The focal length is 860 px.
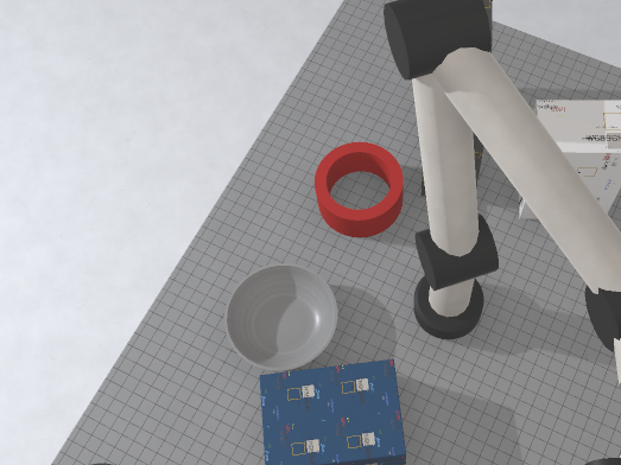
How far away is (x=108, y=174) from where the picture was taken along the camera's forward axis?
2.09 m

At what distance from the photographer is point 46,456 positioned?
1.82 metres

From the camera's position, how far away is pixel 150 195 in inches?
81.00

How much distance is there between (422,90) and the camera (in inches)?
26.13

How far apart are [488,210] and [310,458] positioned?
368mm

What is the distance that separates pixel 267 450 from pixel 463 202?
0.33 metres

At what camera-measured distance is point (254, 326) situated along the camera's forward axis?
0.98 m

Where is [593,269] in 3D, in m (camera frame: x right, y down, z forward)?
(0.221, 0.029, 0.655)

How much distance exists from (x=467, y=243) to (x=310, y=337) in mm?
257

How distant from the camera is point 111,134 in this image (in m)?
2.14

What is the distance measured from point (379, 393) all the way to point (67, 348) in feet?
3.95

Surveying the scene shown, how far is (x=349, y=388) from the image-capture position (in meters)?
0.88

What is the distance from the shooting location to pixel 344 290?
994mm

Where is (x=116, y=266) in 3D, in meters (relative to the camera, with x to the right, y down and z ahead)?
(-0.437, 0.077, 1.988)

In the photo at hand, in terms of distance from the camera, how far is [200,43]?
2.23m

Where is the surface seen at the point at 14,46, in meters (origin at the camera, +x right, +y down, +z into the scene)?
(-0.756, -0.477, 2.275)

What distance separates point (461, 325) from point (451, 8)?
16.27 inches
